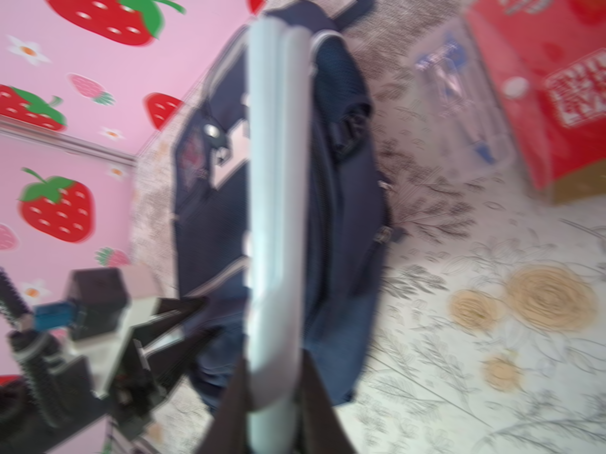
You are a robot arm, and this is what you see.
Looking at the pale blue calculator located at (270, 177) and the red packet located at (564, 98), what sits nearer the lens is the pale blue calculator.
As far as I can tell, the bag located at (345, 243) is 0.201 metres from the camera.
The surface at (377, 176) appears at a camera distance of 0.217 metres.
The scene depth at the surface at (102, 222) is 0.734 metres.
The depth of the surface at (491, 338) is 0.194 metres.
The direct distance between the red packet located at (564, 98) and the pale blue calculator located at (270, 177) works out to 0.217 metres.
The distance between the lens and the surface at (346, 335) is 0.218 metres.
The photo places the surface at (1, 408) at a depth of 0.153 metres.
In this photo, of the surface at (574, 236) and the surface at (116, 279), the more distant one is the surface at (574, 236).
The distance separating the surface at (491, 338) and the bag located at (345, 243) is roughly 0.115 metres.
